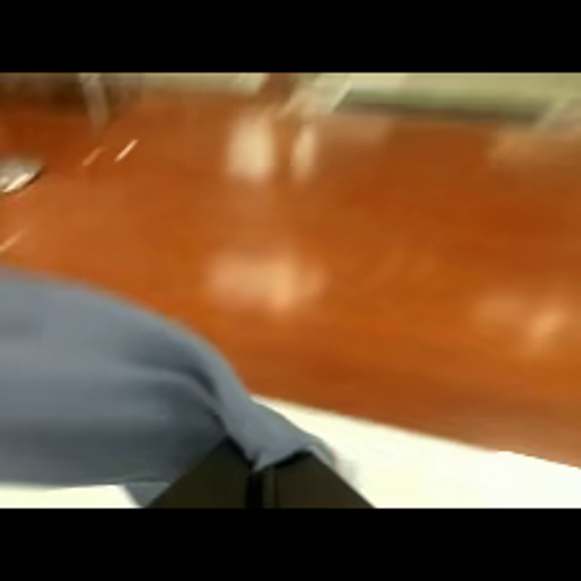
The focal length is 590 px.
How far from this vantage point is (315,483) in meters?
0.14
